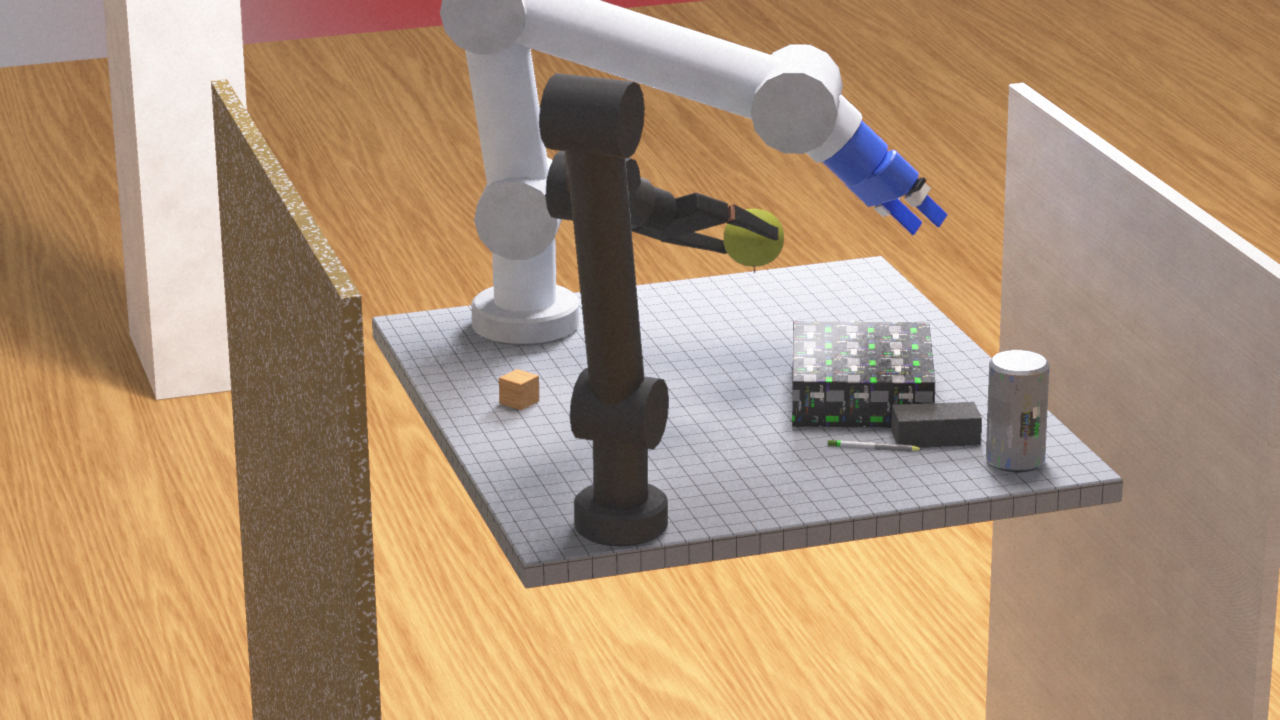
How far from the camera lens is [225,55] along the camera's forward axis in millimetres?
5529

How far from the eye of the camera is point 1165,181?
22.344 feet

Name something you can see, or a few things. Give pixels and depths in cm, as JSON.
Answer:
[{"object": "can", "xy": [1017, 411], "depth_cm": 339.6}, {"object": "cube", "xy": [519, 389], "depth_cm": 359.1}]

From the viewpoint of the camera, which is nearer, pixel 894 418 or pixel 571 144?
pixel 571 144

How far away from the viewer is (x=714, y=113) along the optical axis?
728.7 cm

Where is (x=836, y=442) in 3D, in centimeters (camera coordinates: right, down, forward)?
(22.2, 9.3, 349.4)

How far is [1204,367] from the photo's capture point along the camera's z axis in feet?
11.761

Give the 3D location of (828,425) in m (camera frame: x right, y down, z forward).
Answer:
(0.216, 0.075, 3.547)

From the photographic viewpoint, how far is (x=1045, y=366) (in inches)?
133.70

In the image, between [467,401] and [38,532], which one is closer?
[467,401]

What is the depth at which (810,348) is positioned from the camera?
11.867ft

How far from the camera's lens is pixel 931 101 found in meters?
7.355

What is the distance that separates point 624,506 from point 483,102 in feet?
2.157

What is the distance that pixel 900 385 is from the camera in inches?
138.71

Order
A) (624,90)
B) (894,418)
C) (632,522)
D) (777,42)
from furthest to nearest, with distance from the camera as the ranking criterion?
(777,42), (894,418), (632,522), (624,90)

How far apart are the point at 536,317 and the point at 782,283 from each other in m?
0.368

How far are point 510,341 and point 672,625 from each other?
3.961 ft

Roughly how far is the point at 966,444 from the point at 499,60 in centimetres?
72.2
